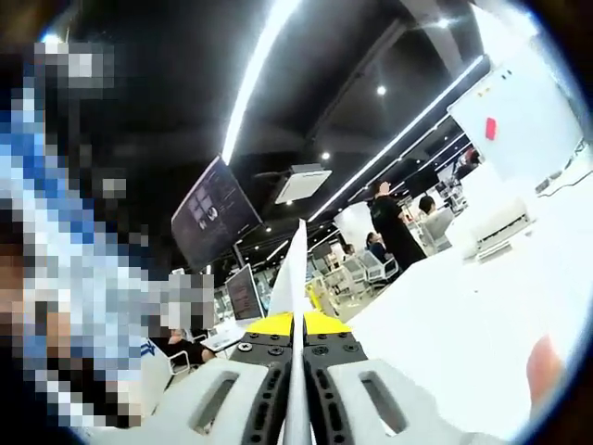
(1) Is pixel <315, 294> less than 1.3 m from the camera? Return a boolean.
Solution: False
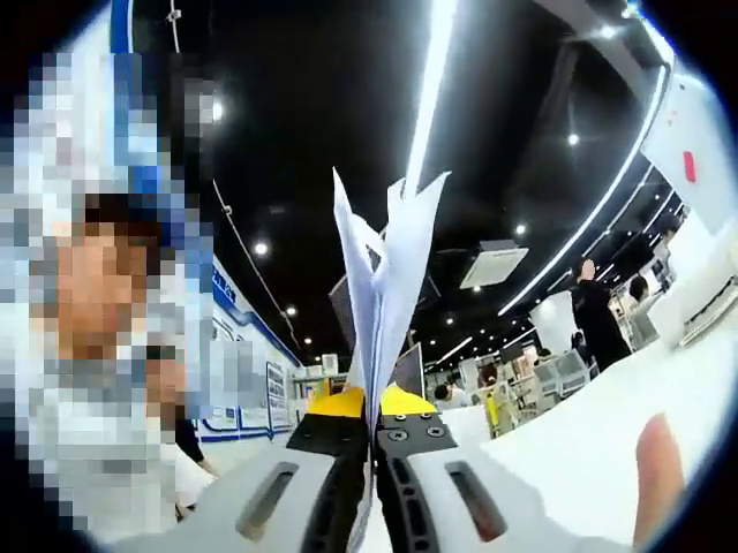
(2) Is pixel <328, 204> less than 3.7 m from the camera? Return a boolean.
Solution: True
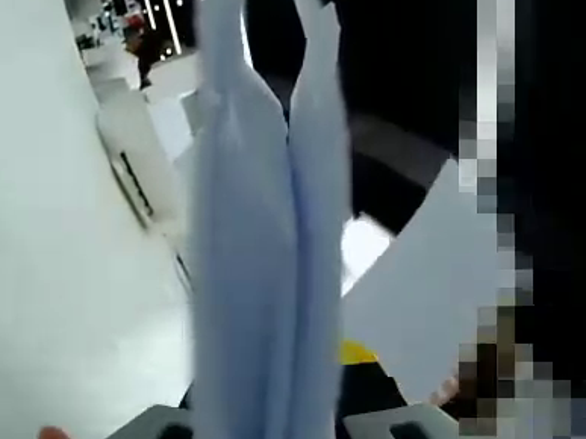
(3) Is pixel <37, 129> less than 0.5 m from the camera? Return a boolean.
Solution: True
